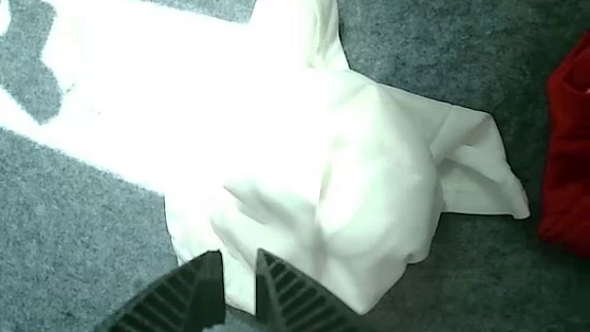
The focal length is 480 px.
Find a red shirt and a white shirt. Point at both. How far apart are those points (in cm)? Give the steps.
Red shirt: pixel (568, 163), depth ≈ 24.3 cm
White shirt: pixel (336, 163), depth ≈ 24.7 cm
Offset in the image plane ≈ 11.6 cm
Depth offset = 24.7 - 24.3 = 0.4 cm
Straight-line distance = sqrt(offset in the image plane^2 + depth offset^2) = sqrt(11.6^2 + 0.4^2) = 11.6 cm
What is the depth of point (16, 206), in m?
0.358
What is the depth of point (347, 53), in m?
0.297
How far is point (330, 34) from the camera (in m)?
0.290
